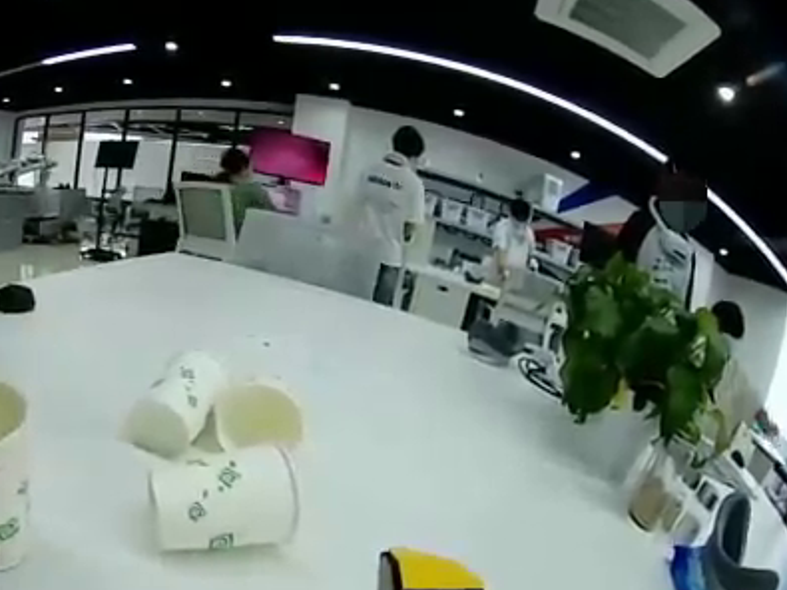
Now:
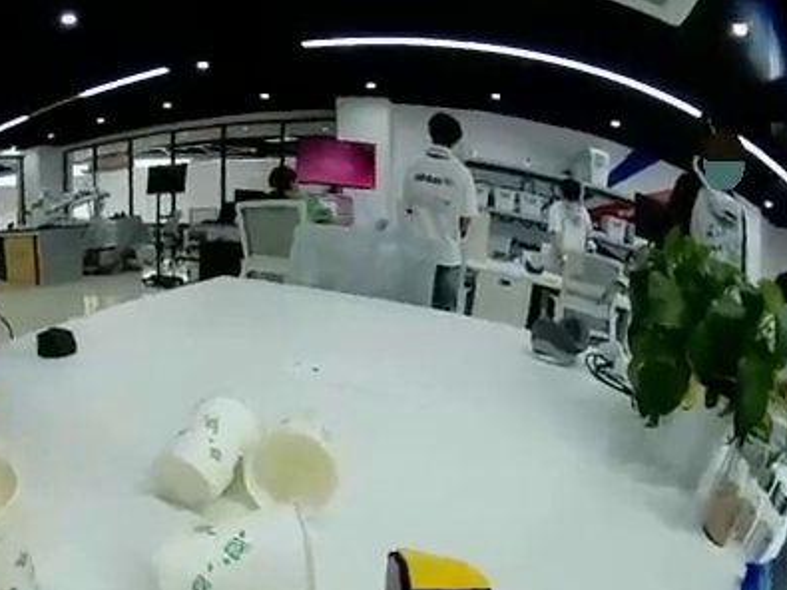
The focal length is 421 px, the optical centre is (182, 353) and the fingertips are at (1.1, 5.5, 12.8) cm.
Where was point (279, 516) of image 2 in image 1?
[264, 451]
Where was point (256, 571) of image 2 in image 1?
[244, 501]
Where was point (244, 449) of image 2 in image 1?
[215, 399]
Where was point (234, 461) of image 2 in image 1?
[206, 409]
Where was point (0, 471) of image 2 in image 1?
[4, 395]
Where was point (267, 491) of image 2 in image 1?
[236, 439]
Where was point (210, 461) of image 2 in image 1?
[187, 407]
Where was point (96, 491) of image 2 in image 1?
[71, 434]
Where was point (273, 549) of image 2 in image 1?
[261, 480]
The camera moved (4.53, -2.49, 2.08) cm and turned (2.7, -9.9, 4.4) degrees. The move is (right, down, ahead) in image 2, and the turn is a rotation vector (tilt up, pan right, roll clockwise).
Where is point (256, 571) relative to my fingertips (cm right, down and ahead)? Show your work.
Same point in image 1: (244, 501)
Lens distortion: large, but it mostly cancels out here
Corrected for the turn = (244, 501) rotated by (-2.7, 9.9, -4.4) degrees = (336, 522)
Disparity in x = 336 − 256 = 80 px
Pixels from centre = 336 − 182 = 154 px
Depth = (focal length × move right − pixels from centre × move ahead) ÷ disparity = (421 × 4.53 − 154 × 2.08) ÷ 80 = (1907.13 − 320.32) ÷ 80 = 1586.81 ÷ 80 = 19.8 cm
Right of the camera ≈ 3.9 cm
Down from the camera ≈ 11.4 cm
Offset = (right, down, depth) − fingertips = (3.9, 11.4, 19.8) − (1.1, 5.5, 12.8) = (2.8, 5.9, 7.0) cm
Between the fingers? no
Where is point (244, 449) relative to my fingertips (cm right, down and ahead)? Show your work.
Same point in image 1: (215, 399)
Lens distortion: small
Corrected for the turn = (215, 399) rotated by (-2.7, 9.9, -4.4) degrees = (295, 415)
Disparity in x = 295 − 244 = 51 px
Pixels from centre = 295 − 182 = 113 px
Depth = (focal length × move right − pixels from centre × move ahead) ÷ disparity = (421 × 4.53 − 113 × 2.08) ÷ 51 = (1907.13 − 235.04) ÷ 51 = 1672.09 ÷ 51 = 32.8 cm
Right of the camera ≈ 4.9 cm
Down from the camera ≈ 7.7 cm
Offset = (right, down, depth) − fingertips = (4.9, 7.7, 32.8) − (1.1, 5.5, 12.8) = (3.8, 2.2, 20.0) cm
Between the fingers? no
